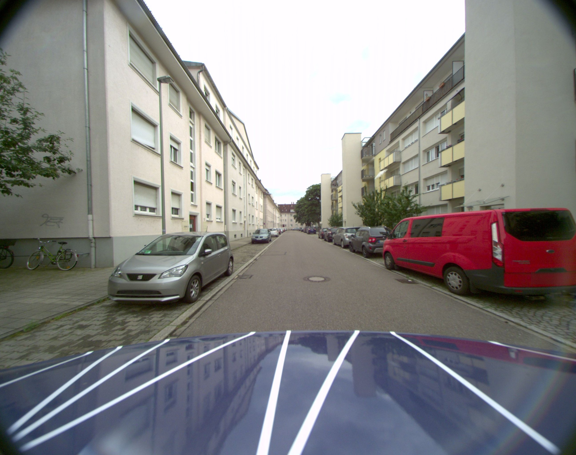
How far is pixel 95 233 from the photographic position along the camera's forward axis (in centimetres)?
720

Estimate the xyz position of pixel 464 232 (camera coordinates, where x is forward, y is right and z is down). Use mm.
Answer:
(4487, 3886, 70)

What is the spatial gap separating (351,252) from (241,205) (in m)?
16.3

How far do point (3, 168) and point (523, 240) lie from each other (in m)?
13.1

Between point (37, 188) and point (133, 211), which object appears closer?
point (37, 188)

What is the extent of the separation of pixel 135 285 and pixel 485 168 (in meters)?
13.6

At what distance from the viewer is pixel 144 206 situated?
926 centimetres

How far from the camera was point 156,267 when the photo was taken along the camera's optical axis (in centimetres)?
412

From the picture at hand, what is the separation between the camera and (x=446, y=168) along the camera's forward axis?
1654 cm

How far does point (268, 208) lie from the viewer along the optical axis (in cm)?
5427

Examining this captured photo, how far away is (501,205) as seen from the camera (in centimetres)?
854

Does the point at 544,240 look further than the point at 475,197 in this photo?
No

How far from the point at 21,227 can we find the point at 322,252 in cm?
1328

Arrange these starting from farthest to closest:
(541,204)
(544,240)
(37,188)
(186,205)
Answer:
(186,205), (541,204), (37,188), (544,240)

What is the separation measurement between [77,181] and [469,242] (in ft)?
38.9

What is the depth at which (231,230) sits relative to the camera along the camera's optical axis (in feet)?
68.1

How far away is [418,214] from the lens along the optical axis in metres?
18.3

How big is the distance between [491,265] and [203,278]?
599 cm

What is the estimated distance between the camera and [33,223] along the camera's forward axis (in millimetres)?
7188

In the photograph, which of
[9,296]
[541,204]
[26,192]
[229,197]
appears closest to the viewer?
[9,296]

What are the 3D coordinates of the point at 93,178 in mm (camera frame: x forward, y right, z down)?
(7143, -6904, -1808)

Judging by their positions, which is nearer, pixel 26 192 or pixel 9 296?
pixel 9 296

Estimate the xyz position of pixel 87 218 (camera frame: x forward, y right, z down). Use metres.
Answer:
(7.08, -7.05, -0.41)
